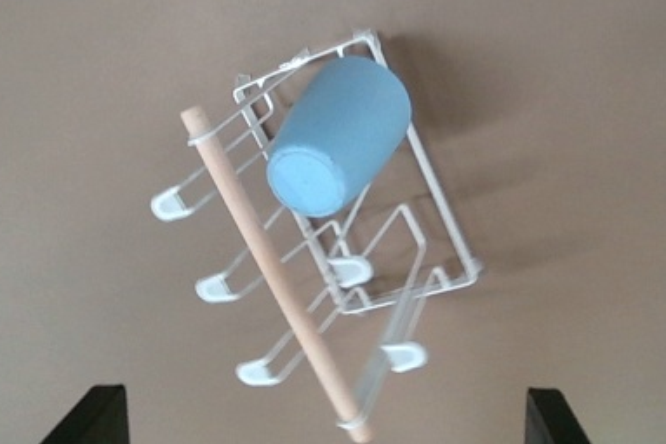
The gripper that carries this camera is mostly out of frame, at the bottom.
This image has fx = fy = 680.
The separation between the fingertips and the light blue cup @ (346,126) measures 26 centimeters.
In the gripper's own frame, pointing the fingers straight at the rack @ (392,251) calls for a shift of 3 centimeters to the right and 4 centimeters down.
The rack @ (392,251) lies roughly 43 centimeters from the fingertips.
